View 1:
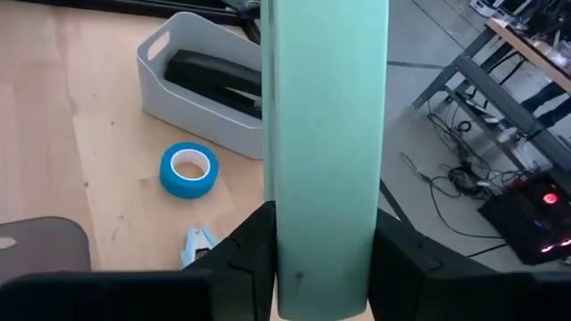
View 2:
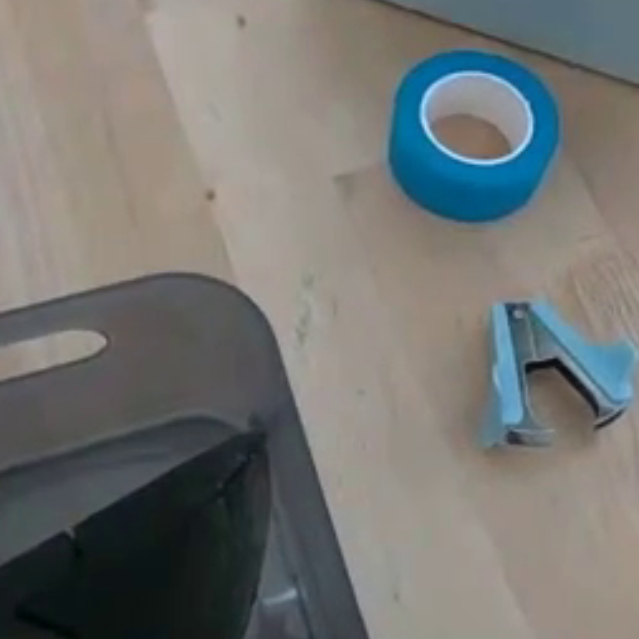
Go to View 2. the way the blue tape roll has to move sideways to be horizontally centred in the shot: left.
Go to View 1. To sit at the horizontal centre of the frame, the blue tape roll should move right.
